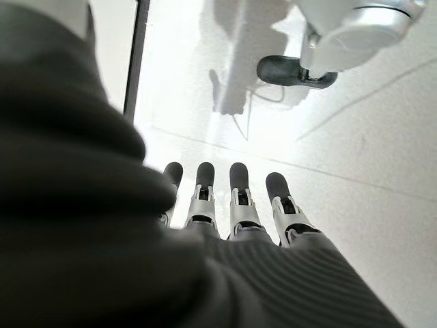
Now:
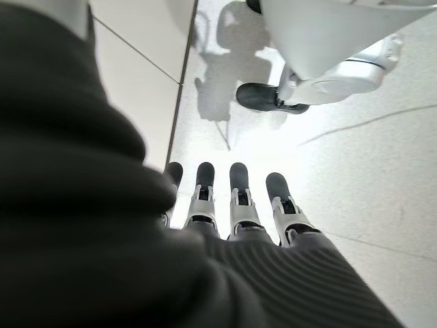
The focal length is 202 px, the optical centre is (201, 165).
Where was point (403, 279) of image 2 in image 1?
[365, 208]
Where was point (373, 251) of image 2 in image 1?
[334, 180]
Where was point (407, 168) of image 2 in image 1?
[372, 91]
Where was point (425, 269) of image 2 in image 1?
[389, 199]
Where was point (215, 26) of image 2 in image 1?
out of view
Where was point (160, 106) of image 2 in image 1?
[115, 20]
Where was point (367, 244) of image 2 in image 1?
[329, 172]
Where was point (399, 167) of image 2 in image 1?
[364, 90]
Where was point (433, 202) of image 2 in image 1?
[400, 127]
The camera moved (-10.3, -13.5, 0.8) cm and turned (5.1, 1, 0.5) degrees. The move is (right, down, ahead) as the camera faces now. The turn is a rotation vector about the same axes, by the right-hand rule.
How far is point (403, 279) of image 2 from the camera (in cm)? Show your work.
Match in image 1: (365, 208)
Lens distortion: too large to triangulate
Estimated depth ≈ 48.8 cm
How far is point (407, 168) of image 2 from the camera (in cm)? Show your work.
Match in image 1: (372, 91)
Lens distortion: small
Without the rotation = (372, 91) rotated by (-5.1, -1, -0.5) degrees = (361, 110)
Shift in y = 110 - 168 = -58 px
Pixels from centre = 110 - 165 = -55 px
Depth = (focal length × move down - pixels from centre × move ahead) / shift = (202 × (-13.5) - (-55) × 0.8) / (-58) = (-2727 - (-44)) / (-58) = -2683 / (-58) = 46.3 cm
